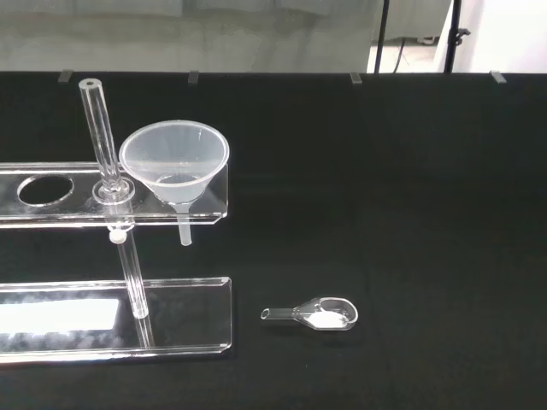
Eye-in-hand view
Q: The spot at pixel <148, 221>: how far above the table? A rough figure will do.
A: About 0.18 metres
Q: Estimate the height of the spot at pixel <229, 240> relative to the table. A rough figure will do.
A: About 0.00 metres
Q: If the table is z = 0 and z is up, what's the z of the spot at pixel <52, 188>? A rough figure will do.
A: About 0.17 metres
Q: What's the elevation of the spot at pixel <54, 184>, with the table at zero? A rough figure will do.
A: About 0.17 metres
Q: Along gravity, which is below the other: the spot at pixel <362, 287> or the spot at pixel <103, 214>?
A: The spot at pixel <362, 287>
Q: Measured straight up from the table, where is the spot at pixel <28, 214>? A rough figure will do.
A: About 0.18 metres
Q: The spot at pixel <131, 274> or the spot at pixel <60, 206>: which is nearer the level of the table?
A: The spot at pixel <131, 274>
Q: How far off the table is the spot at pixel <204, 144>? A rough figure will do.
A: About 0.22 metres
